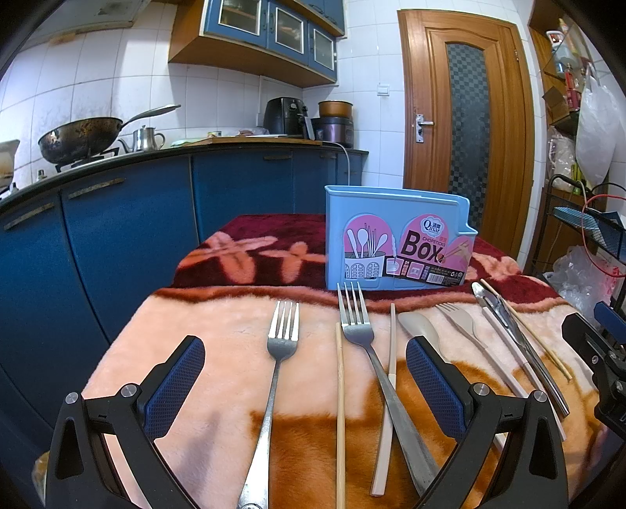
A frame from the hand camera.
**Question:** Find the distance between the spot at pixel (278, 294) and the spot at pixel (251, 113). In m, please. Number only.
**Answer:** 1.41

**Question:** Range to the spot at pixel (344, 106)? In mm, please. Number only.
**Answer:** 1262

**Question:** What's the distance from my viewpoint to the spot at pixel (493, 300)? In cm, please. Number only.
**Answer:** 22

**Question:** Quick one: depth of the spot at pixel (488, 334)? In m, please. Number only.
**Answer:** 0.18

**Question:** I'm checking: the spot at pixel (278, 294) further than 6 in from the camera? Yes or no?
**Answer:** Yes.

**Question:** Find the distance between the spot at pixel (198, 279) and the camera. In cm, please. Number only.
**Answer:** 29

